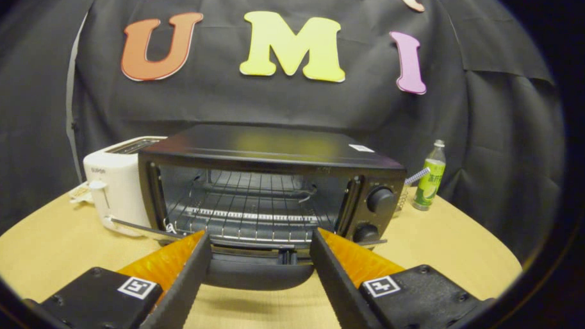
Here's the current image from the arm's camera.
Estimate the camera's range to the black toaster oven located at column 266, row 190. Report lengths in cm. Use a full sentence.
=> From the look of it, the black toaster oven located at column 266, row 190 is 42.9 cm from the camera.
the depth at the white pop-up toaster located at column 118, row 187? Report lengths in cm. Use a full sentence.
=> The camera sees the white pop-up toaster located at column 118, row 187 at a depth of 22.9 cm.
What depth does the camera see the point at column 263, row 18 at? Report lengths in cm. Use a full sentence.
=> In camera coordinates, the point at column 263, row 18 has a depth of 55.4 cm.
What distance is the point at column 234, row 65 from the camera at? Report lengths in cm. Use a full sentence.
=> From where the picture was taken, the point at column 234, row 65 is about 56.7 cm away.
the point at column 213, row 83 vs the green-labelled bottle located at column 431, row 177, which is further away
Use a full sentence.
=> Of the point at column 213, row 83 and the green-labelled bottle located at column 431, row 177, the one farther from the camera is the point at column 213, row 83.
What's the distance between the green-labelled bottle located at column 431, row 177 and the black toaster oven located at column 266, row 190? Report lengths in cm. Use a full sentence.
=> As the crow flies, the green-labelled bottle located at column 431, row 177 to the black toaster oven located at column 266, row 190 is 41.3 cm.
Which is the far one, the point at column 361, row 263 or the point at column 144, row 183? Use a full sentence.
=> Checking the point at column 361, row 263 against the point at column 144, row 183, the farther from the camera turns out to be the point at column 144, row 183.
